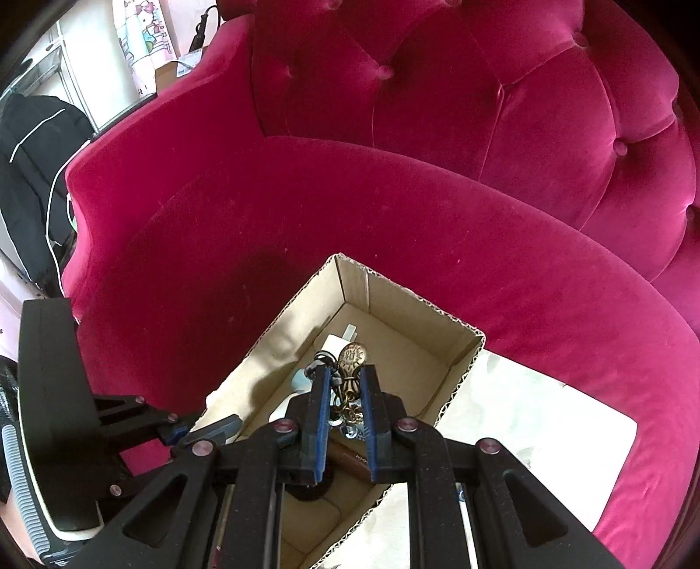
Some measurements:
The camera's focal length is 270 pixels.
How far is the spot at pixel (220, 184) from me, looking through this camera? Tell me briefly.
Answer: I'd estimate 14.8 in.
What's the distance from my viewpoint to the spot at pixel (510, 437)? Tell me briefly.
Answer: Depth: 6.7 in.
What is the true 3D distance from the spot at pixel (389, 516) to the spot at pixel (469, 346)? Tell me briefly.
Answer: That's roughly 5.7 in.
How far away from the viewer does the spot at pixel (319, 333) sit? Tell me briefly.
Answer: It's 9.1 in away.
Now determine: the spot at pixel (469, 346) or the spot at pixel (221, 451), which is farther from the camera? Tell me briefly.
Answer: I'd go with the spot at pixel (469, 346).
How far into the scene is the spot at pixel (389, 516), counting from the camera? Tell me briefly.
Answer: I'd estimate 6.1 in.
Give me the range from the camera to the spot at pixel (452, 101). Tell me briefly.
Answer: The spot at pixel (452, 101) sits about 10.4 in away.
